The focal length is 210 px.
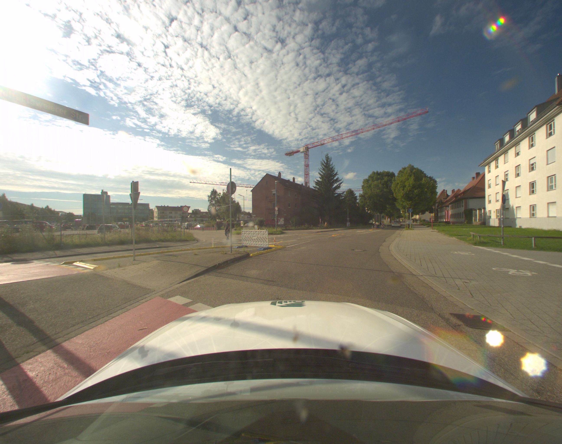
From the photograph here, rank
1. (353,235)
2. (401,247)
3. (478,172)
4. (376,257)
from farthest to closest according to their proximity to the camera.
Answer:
(478,172) > (353,235) > (401,247) > (376,257)

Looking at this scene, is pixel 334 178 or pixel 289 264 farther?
pixel 334 178

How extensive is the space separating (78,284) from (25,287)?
104cm

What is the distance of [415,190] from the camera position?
1348 inches

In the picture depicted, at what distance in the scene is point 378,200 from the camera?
60.3 meters

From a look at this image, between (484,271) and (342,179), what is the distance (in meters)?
49.6

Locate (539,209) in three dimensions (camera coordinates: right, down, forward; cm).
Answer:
(2827, -128, 2335)

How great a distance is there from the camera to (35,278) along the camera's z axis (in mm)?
5850

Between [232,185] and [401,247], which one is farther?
[401,247]

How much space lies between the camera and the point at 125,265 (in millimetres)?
7566

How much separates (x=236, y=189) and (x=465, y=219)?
2652 inches

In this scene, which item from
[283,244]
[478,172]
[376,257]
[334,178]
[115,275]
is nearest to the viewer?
[115,275]

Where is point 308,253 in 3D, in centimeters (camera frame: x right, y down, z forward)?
(111, 156, 1001)

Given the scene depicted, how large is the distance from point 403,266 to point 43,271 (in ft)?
38.7

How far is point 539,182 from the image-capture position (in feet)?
76.4

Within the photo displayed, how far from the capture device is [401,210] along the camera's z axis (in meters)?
38.1

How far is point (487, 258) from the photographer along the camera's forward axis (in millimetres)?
8268

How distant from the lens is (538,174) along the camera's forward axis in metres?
23.4

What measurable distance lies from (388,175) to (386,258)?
224 ft

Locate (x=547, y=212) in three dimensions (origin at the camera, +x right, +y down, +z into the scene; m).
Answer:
(27.52, -0.82, 22.08)

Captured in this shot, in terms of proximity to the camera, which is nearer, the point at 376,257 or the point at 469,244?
the point at 376,257

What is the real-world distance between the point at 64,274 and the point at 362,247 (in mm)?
12719

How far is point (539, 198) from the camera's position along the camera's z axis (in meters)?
23.3
